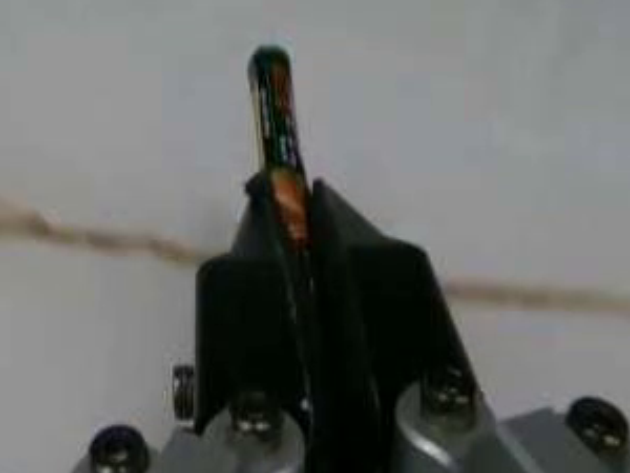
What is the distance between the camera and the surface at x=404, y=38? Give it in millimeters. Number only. 213
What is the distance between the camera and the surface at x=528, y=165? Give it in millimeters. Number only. 186
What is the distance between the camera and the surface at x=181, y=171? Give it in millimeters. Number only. 177
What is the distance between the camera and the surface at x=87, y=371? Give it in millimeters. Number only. 142
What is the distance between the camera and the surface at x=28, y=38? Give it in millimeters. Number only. 204
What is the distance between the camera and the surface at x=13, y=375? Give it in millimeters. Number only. 140
